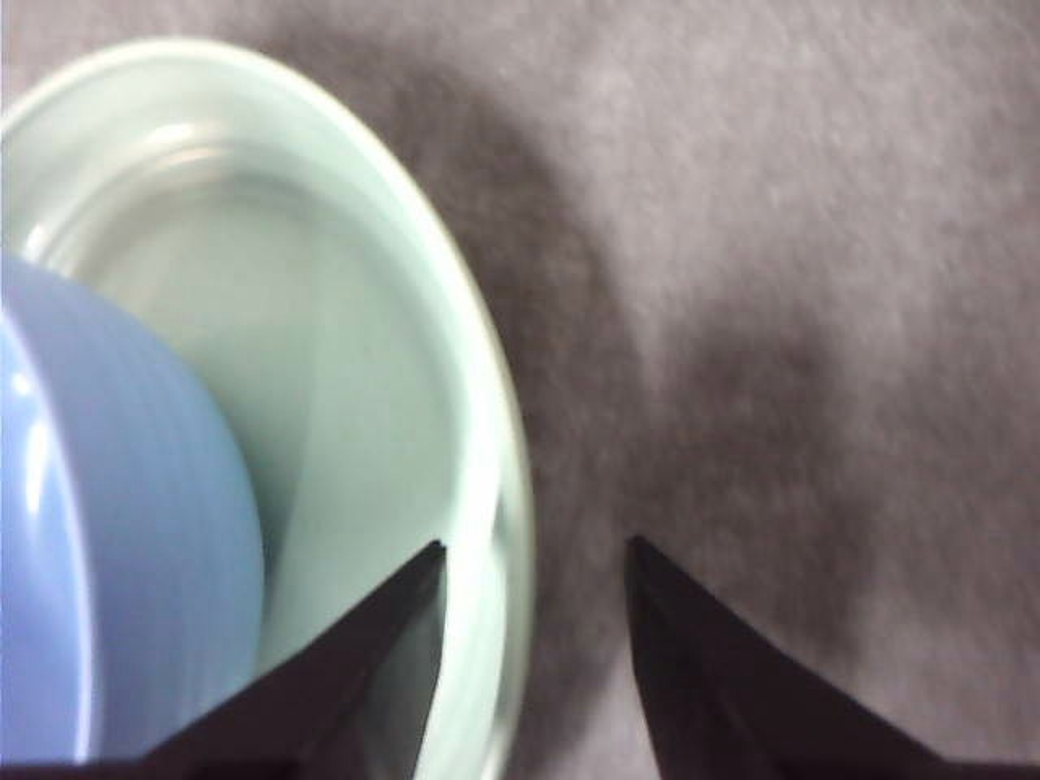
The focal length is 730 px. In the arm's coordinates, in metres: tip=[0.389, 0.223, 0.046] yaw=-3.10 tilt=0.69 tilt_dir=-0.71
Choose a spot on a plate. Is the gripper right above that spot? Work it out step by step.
Plate: pixel (186, 177)
Where the gripper would land: (540, 563)
Offset right in the image ≈ -0.091 m
Offset up in the image ≈ 0.080 m
Image right, in the arm's axes = (cos(yaw), sin(yaw)) = (cos(-3.10), sin(-3.10)) = (-0.999, -0.042)
Image up, in the arm's axes = (-sin(yaw), cos(yaw)) = (0.042, -0.999)
Move = offset right × image right + offset up × image up = -0.091 × (-0.999, -0.042) + 0.080 × (0.042, -0.999) = (0.094, -0.076) m
Goal = tip + move = (0.389, 0.223) + (0.094, -0.076) = (0.483, 0.147) m
Distance to move = √(0.094² + (-0.076)²) = 0.121 m
Lined up (within 0.02 m)? 0.121 ≥ 0.02, so no
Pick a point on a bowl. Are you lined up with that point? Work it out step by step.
Bowl: pixel (135, 559)
Where the gripper would land: (540, 563)
Offset right in the image ≈ -0.044 m
Offset up in the image ≈ 0.002 m
Image right, in the arm's axes = (cos(yaw), sin(yaw)) = (cos(-3.10), sin(-3.10)) = (-0.999, -0.042)
Image up, in the arm's axes = (-sin(yaw), cos(yaw)) = (0.042, -0.999)
Move = offset right × image right + offset up × image up = -0.044 × (-0.999, -0.042) + 0.002 × (0.042, -0.999) = (0.044, 0.000) m
Goal = tip + move = (0.389, 0.223) + (0.044, 0.000) = (0.433, 0.223) m
Distance to move = √(0.044² + 0.000²) = 0.044 m
Lined up (within 0.02 m)? 0.044 ≥ 0.02, so no
